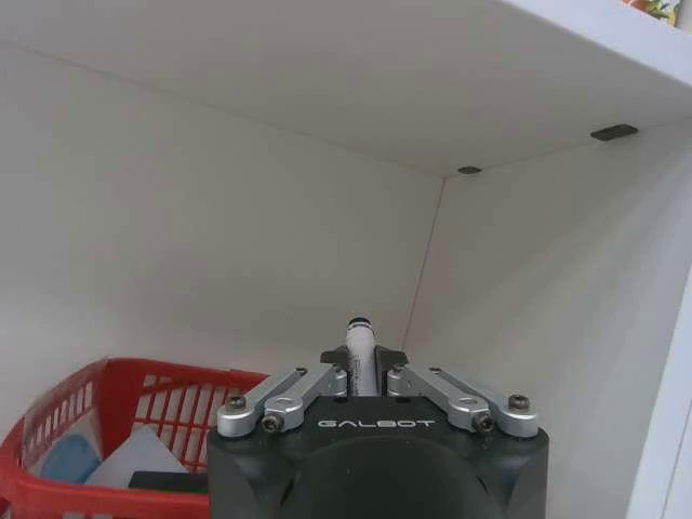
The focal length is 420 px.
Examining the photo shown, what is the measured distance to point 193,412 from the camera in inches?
13.37

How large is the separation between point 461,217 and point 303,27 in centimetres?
21.3

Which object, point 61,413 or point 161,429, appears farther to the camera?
point 161,429

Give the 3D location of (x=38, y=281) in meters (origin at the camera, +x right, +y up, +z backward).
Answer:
(-0.229, -0.014, -0.318)

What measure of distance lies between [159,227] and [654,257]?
321 millimetres

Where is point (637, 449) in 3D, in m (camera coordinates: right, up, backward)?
(0.120, -0.076, -0.171)

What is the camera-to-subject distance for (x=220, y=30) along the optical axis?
0.678 feet

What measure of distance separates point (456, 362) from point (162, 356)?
232mm

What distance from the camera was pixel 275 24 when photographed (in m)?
0.19

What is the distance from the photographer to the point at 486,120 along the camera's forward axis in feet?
0.78

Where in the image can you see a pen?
(361, 347)

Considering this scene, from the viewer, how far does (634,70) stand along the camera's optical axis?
16.0 centimetres

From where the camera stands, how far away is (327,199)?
368 millimetres

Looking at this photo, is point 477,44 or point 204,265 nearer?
point 477,44

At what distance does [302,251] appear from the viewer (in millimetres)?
366

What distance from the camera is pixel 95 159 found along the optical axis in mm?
321

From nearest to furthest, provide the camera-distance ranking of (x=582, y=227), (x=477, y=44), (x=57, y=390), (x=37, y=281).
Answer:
(x=477, y=44) < (x=582, y=227) < (x=57, y=390) < (x=37, y=281)

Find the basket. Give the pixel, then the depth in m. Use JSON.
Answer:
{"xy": [120, 427], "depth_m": 0.316}
